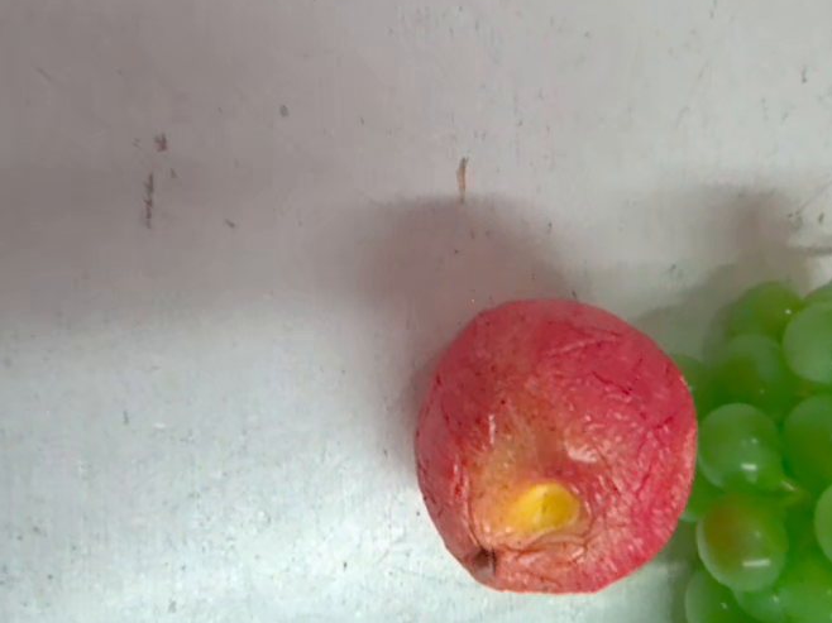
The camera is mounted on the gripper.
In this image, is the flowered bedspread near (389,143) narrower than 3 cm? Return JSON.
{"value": null}
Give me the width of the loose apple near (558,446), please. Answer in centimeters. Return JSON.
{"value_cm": 5.4}
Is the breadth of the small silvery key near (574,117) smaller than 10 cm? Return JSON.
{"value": null}
